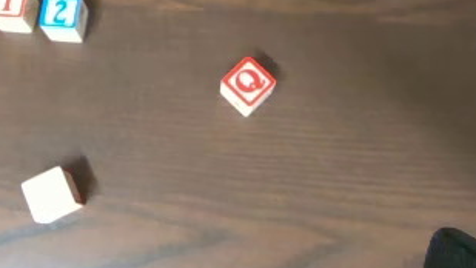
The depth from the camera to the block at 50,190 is 35.9 centimetres.
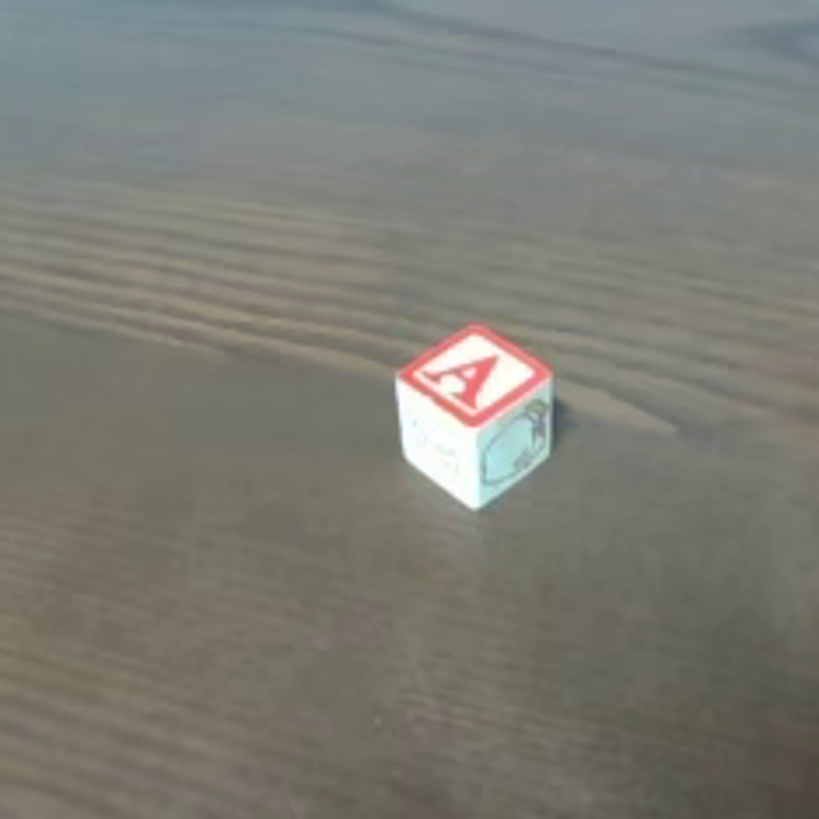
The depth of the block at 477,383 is 28.8 centimetres.
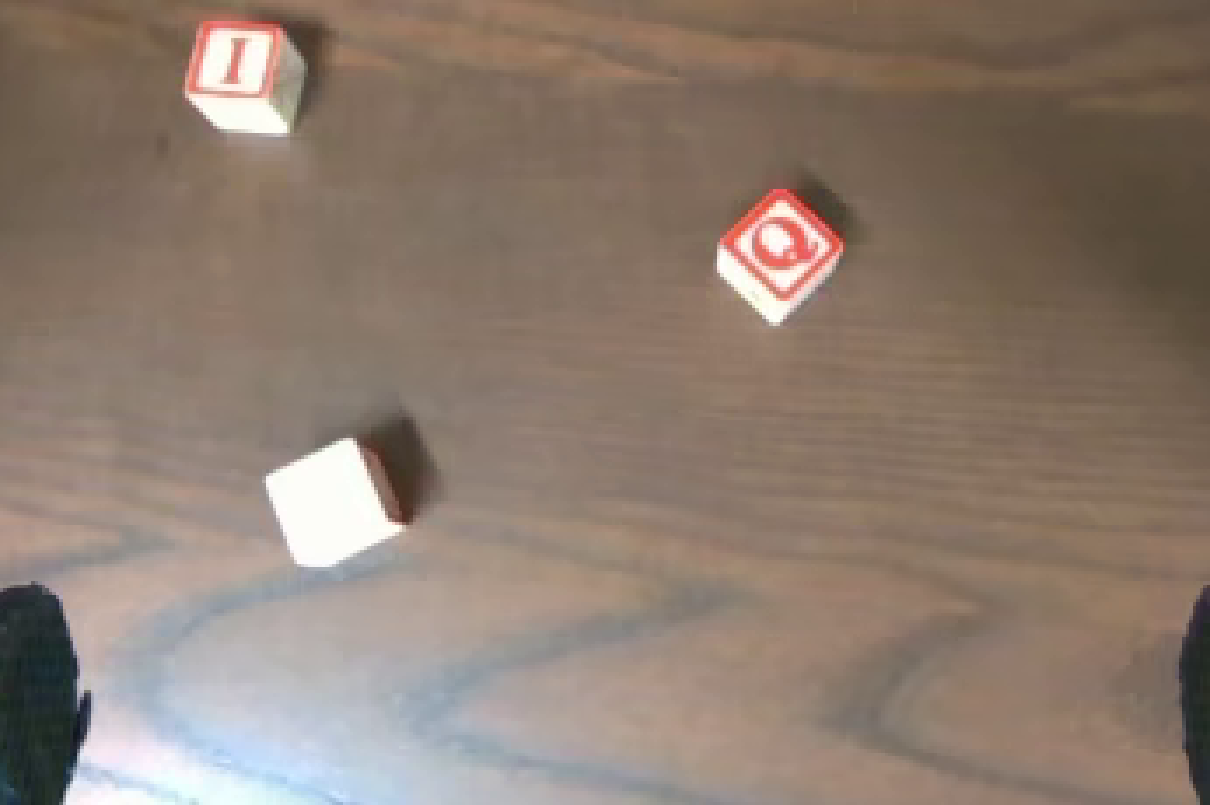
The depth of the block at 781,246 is 37.3 centimetres.
